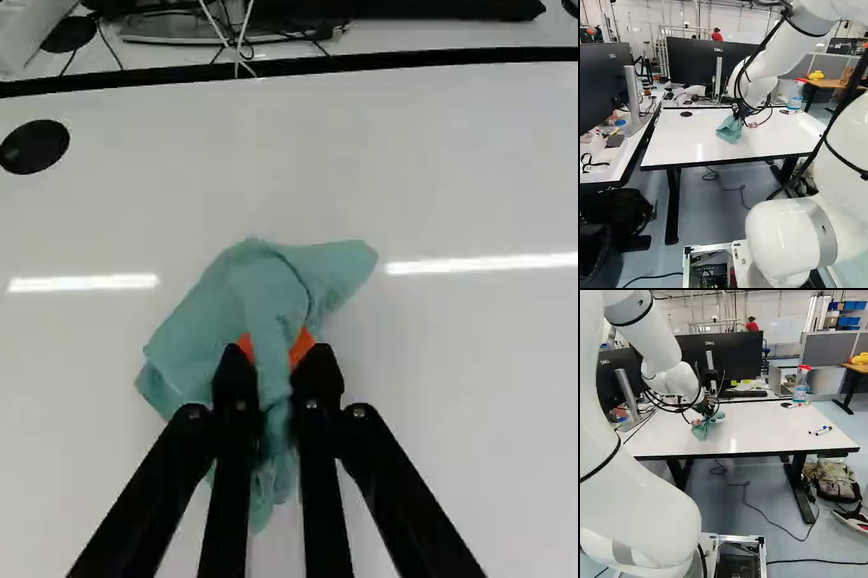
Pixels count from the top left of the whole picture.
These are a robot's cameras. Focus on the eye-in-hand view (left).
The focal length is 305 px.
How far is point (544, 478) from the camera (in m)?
0.24
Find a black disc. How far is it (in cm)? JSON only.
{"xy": [34, 147], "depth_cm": 38.5}
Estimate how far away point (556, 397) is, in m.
0.27
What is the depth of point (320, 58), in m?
0.43
